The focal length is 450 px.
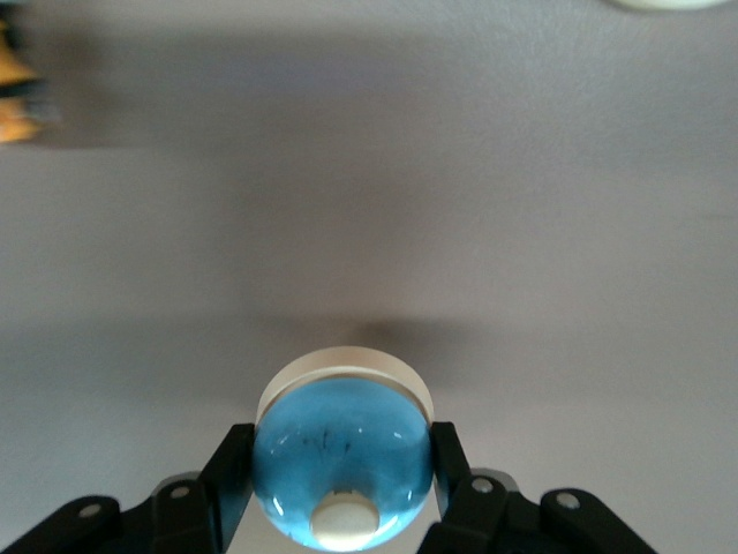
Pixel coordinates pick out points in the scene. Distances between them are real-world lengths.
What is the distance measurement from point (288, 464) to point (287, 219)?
0.079 meters

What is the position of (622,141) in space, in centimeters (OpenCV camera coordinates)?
(8.0, -4.4, 14.1)

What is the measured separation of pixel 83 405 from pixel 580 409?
21.9 centimetres

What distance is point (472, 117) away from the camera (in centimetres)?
13.8

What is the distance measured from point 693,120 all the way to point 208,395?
0.675ft

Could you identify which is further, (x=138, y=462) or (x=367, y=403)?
(x=138, y=462)

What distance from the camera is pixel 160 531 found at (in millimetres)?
93

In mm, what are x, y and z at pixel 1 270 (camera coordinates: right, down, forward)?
(-139, -3, 166)

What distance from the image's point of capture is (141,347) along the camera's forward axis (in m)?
0.181

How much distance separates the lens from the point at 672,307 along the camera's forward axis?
16.9 centimetres

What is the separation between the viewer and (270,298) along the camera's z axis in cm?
16.9

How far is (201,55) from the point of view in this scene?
0.431 feet

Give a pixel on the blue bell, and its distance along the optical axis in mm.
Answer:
(343, 461), 123 mm

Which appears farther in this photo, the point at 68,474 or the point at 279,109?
the point at 68,474

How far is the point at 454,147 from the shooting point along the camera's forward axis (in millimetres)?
143

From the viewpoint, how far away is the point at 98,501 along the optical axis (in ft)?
0.348

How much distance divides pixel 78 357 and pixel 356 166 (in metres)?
0.142
